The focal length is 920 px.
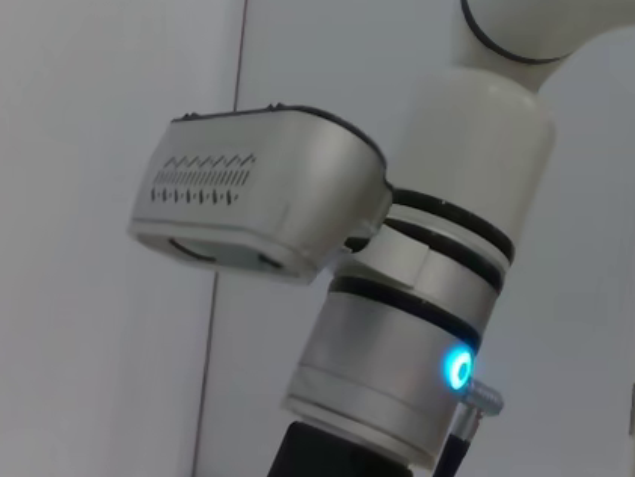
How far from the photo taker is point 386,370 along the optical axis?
1.138ft

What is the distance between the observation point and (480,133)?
368 millimetres

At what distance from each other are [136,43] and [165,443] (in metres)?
0.338

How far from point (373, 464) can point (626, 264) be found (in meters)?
0.453

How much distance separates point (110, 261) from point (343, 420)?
391 millimetres

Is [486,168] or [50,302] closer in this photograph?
[486,168]

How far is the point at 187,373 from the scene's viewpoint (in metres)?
0.822

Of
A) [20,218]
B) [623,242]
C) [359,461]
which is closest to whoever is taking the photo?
[359,461]

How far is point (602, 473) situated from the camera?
0.736 m

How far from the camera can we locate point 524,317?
760 mm

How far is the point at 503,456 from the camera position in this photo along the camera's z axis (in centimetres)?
76.5

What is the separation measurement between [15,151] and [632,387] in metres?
0.493

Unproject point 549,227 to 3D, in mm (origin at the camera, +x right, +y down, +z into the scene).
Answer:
(192, -9, 753)

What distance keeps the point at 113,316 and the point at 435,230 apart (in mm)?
406

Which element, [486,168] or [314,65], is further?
[314,65]

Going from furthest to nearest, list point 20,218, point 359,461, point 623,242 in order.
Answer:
point 623,242 > point 20,218 > point 359,461

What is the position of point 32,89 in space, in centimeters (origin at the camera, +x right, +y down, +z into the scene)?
(-18.1, -9.5, 59.3)

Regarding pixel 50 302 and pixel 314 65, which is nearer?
pixel 50 302

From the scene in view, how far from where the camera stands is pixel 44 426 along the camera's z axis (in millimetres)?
647

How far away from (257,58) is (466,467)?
0.404m

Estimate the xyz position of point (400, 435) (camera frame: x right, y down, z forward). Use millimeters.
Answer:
(31, 73, 343)

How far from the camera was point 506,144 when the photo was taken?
0.370 metres

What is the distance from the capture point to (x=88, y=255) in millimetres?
669
